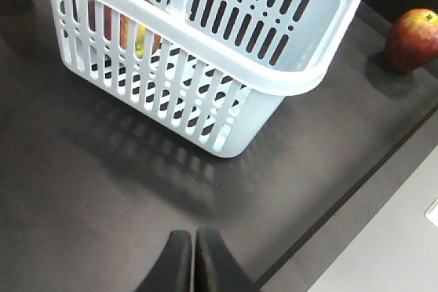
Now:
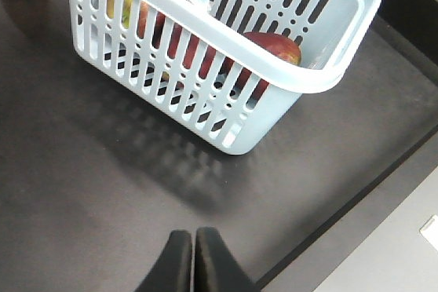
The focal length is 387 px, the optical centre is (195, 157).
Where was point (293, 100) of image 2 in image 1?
[277, 102]
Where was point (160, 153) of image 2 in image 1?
[154, 160]
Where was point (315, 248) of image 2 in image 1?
[308, 245]
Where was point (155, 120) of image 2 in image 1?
[146, 128]
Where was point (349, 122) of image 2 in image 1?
[340, 115]
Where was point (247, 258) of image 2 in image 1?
[245, 258]
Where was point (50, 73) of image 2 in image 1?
[41, 88]
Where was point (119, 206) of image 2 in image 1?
[117, 216]
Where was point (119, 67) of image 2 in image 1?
[107, 77]
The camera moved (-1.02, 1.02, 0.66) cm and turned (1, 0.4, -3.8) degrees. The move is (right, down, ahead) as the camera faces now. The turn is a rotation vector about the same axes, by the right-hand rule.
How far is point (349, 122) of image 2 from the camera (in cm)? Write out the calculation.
Match in image 1: (340, 115)
Lens distortion: small
Corrected for the turn = (340, 115) rotated by (-1, -0.4, 3.8) degrees = (339, 131)
Parallax in x = 339 - 349 = -10 px
Pixels from centre = 339 - 195 = 144 px
Depth = (focal length · move right - pixels from centre · move ahead) / parallax = (387 · (-1.02) - 144 · 0.66) / (-10) = (-394.74 - 95.04) / (-10) = -489.78 / (-10) = 49.0 cm
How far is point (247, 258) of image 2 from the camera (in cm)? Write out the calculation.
Match in image 1: (245, 258)
Lens distortion: small
Corrected for the turn = (245, 258) rotated by (-1, -0.4, 3.8) degrees = (235, 268)
Parallax in x = 235 - 247 = -12 px
Pixels from centre = 235 - 195 = 40 px
Depth = (focal length · move right - pixels from centre · move ahead) / parallax = (387 · (-1.02) - 40 · 0.66) / (-12) = (-394.74 - 26.4) / (-12) = -421.14 / (-12) = 35.1 cm
